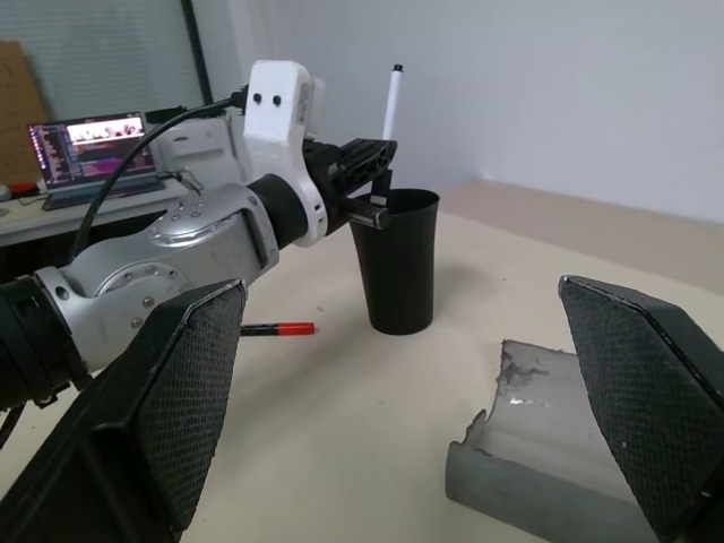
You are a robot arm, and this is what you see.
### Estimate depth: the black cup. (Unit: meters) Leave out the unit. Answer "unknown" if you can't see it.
0.359

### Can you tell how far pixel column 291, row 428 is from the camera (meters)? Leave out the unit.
0.307

